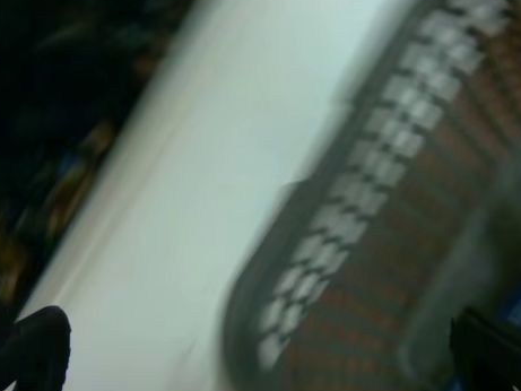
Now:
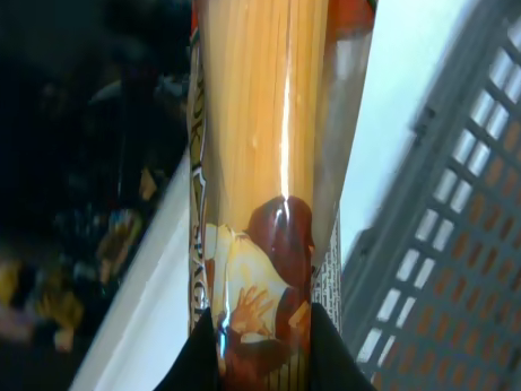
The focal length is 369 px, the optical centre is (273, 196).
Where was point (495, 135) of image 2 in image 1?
[418, 116]
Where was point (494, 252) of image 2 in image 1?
[406, 213]
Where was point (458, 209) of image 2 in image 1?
[380, 174]
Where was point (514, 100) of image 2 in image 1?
[437, 89]
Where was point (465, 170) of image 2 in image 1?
[389, 142]
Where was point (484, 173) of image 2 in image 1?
[405, 147]
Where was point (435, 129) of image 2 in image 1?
[368, 105]
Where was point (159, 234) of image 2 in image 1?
[122, 173]
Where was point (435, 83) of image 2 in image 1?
[374, 66]
